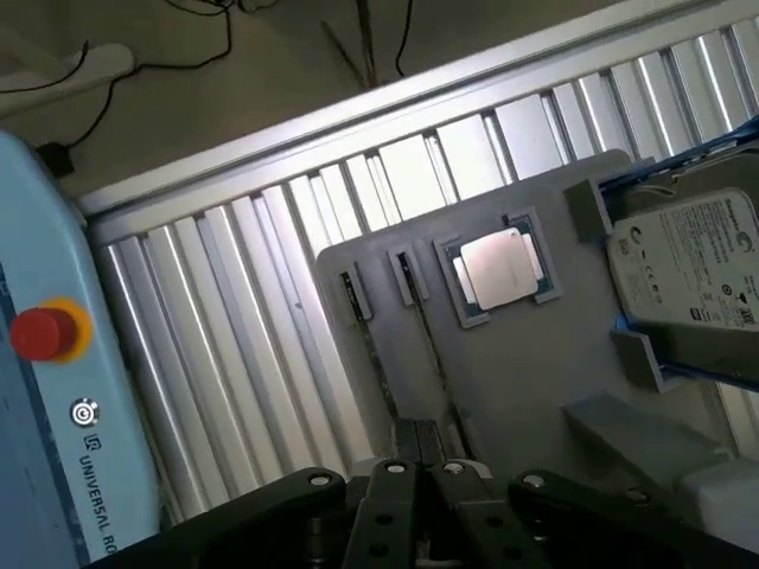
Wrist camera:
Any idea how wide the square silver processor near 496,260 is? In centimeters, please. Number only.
4.3
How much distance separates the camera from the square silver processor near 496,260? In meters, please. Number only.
0.280
